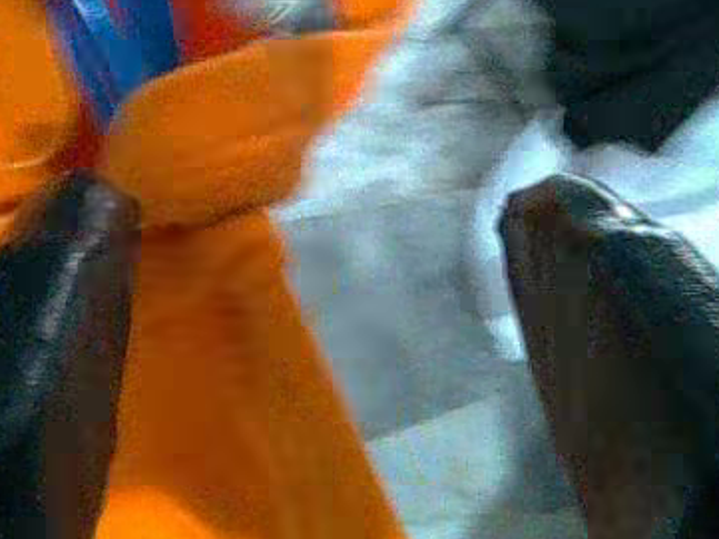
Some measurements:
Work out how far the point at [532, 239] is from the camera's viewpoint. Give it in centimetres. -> ~9.8 cm.
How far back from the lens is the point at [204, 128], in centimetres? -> ~10.7 cm.
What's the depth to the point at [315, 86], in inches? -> ~4.5 in.
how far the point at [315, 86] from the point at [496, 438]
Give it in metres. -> ~1.041 m.
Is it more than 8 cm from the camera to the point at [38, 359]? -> No.
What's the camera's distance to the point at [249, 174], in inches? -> ~4.4 in.
